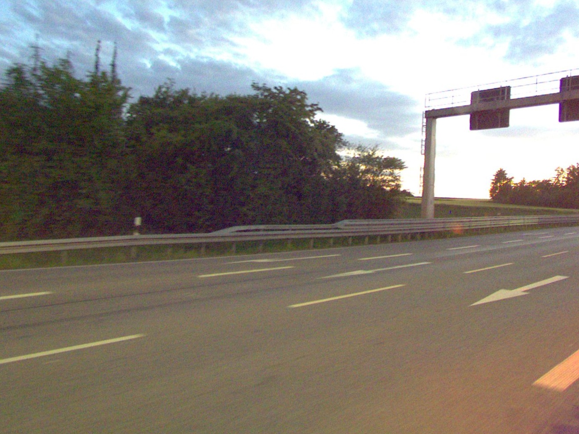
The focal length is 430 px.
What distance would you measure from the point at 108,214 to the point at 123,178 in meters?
1.48

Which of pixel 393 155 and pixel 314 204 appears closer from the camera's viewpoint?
pixel 314 204

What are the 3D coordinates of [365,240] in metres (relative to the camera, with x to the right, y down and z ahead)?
(3.88, 1.17, 22.26)

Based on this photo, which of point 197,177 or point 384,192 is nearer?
point 197,177

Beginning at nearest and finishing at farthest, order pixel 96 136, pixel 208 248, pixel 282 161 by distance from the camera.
pixel 96 136, pixel 208 248, pixel 282 161

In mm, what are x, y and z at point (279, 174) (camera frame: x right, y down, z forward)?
(-501, -2088, 21955)

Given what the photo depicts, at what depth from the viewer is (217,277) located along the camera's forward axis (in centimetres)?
951

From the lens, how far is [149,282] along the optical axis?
8.78 m

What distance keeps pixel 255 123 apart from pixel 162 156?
6631mm

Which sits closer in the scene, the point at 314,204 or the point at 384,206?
the point at 314,204

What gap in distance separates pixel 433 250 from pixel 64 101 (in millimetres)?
14381

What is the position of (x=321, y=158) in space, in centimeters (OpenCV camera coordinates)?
(162, -286, 2199)

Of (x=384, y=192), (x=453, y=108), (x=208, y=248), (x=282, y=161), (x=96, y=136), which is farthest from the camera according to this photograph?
(x=384, y=192)

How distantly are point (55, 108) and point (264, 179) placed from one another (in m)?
9.59

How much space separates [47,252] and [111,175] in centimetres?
393

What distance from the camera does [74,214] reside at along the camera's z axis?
15.8 meters

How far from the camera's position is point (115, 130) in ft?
62.0

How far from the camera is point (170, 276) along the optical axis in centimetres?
959

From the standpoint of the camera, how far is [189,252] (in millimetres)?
14626

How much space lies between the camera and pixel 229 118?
20.2 m

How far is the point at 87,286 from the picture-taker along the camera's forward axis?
8.29 meters

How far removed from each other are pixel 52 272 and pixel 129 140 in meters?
10.5

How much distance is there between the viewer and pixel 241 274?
32.6 ft
